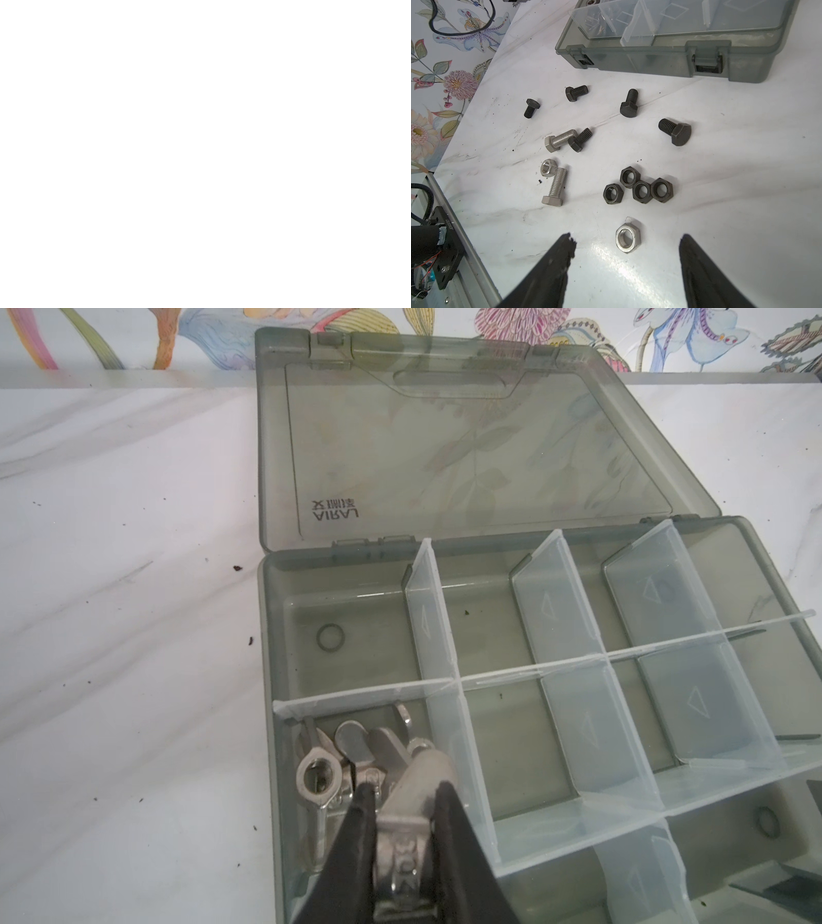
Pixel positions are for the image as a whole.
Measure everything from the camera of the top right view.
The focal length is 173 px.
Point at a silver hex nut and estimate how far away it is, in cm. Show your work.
Pixel: (627, 237)
Endpoints: (617, 246), (638, 227)
Size in pixels = sqrt((638 - 617)**2 + (246 - 227)**2) = 28 px
Real size ~ 2.8 cm
Depth = focal length * real size / size in pixels = 173 * 2.8 / 28 = 17.3 cm
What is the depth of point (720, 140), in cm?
17.2
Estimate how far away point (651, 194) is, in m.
0.178
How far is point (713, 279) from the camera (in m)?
0.063
